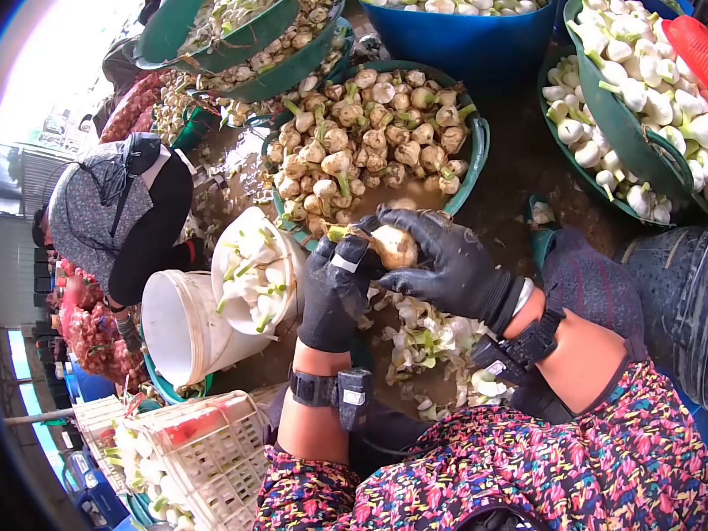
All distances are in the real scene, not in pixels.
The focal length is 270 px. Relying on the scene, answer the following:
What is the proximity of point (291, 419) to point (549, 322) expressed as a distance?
0.28 meters

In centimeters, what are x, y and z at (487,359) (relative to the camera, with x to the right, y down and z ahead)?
(13.1, 9.5, 23.8)

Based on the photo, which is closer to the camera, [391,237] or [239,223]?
[391,237]

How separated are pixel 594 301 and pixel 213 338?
0.74 metres

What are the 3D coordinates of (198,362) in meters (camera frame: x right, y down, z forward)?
(-0.381, 0.230, 0.550)

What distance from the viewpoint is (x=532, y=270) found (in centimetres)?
60.7

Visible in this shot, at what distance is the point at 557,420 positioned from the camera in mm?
225

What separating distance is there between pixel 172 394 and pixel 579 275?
1295mm

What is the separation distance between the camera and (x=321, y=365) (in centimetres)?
27.7

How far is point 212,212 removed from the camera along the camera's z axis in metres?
1.06

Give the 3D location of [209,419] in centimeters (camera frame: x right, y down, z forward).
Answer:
(-28.6, 29.0, 40.9)

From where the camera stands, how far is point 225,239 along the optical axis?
65.5 cm

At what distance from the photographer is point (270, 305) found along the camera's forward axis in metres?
0.59

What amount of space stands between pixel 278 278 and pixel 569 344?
0.55 m

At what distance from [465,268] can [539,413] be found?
0.25 metres

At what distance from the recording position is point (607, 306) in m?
0.19

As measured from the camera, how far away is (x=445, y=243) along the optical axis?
224 mm

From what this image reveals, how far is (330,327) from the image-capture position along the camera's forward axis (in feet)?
0.90

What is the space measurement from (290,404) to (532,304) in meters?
0.28
